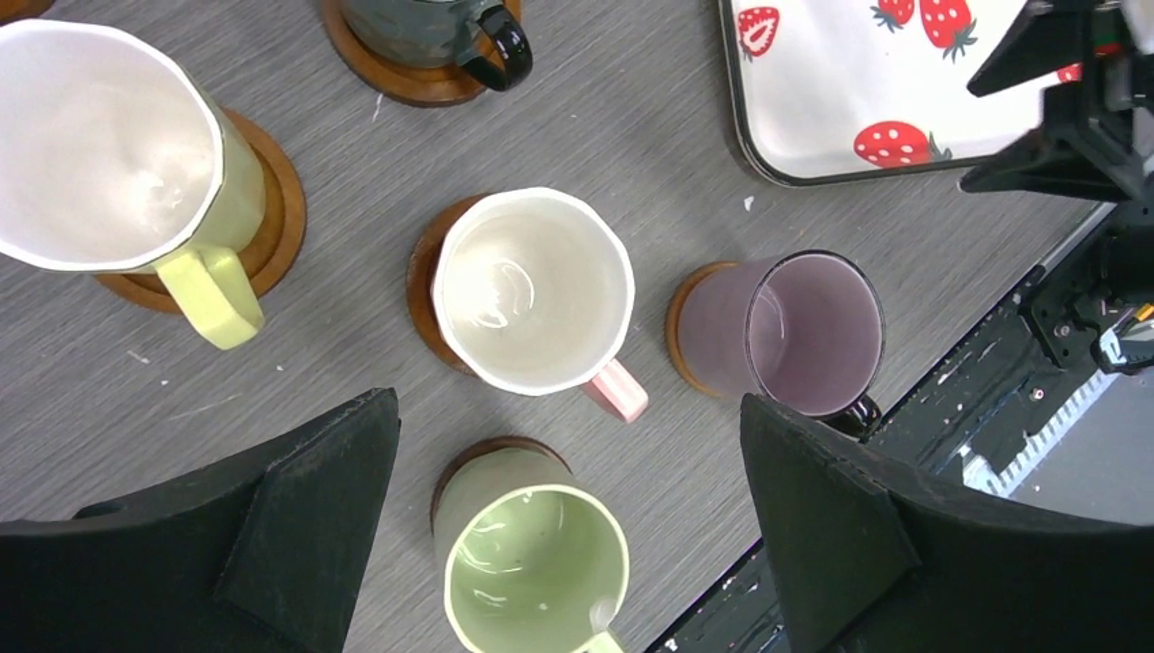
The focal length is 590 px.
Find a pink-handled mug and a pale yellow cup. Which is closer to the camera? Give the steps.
Pink-handled mug: at (535, 271), depth ≈ 33.5 cm
Pale yellow cup: at (129, 166), depth ≈ 27.9 cm
Depths: 27.9 < 33.5
Closer: pale yellow cup
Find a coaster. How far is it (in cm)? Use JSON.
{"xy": [270, 252], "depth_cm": 30.9}
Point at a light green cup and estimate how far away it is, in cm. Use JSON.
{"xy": [527, 533], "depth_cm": 35.4}
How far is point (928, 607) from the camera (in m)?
0.069
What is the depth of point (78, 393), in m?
0.296
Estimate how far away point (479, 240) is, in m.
0.319
